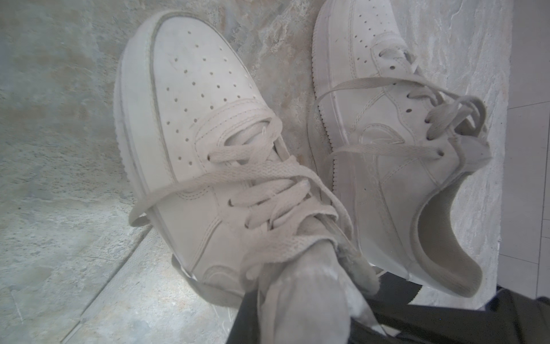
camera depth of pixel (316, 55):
19.9 centimeters
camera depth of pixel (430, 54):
29.2 centimeters
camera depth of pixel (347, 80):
17.6 centimeters
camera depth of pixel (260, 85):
18.6 centimeters
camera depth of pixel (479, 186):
38.1 centimeters
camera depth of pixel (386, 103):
15.5 centimeters
